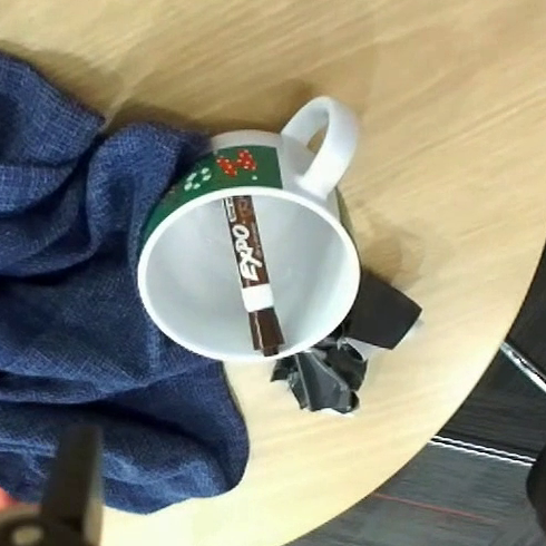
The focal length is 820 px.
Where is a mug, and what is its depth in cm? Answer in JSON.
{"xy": [261, 165], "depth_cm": 41.5}
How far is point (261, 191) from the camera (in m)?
0.401
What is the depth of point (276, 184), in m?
0.405
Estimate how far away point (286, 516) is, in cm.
74.4
